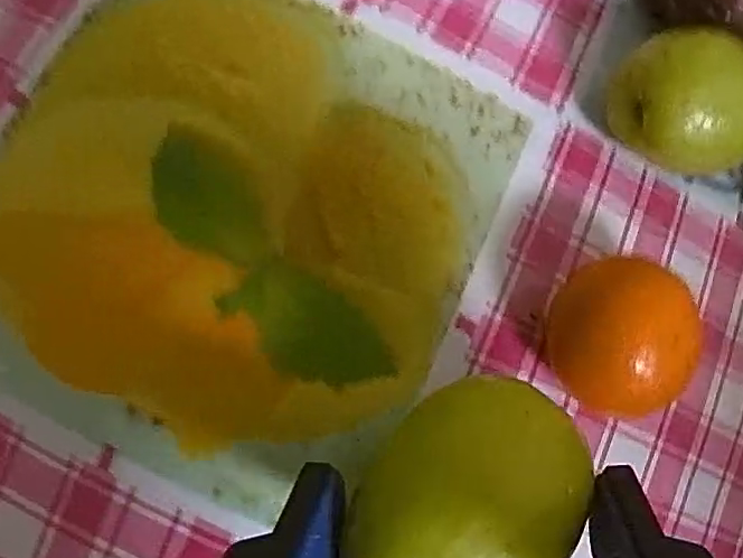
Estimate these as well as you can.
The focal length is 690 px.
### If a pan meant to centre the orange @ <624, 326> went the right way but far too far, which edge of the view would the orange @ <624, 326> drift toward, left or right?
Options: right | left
left

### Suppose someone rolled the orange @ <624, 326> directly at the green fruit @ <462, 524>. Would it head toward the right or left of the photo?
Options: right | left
left

